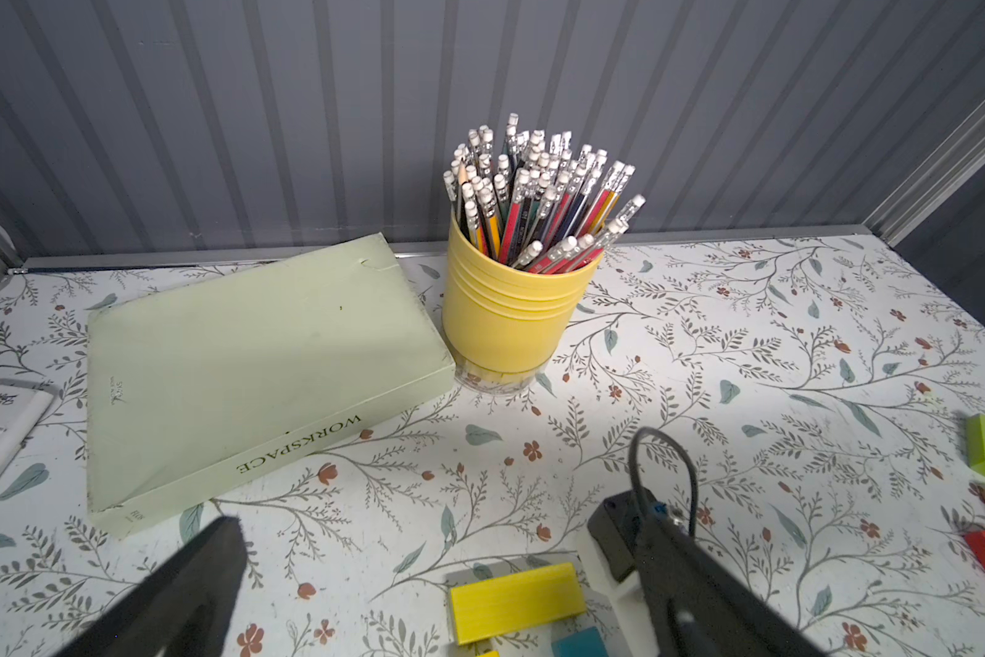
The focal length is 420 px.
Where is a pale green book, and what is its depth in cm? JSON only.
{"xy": [258, 368], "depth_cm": 34.0}
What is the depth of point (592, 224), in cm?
30.7
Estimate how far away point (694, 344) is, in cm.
44.8
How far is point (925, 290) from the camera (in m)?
0.535
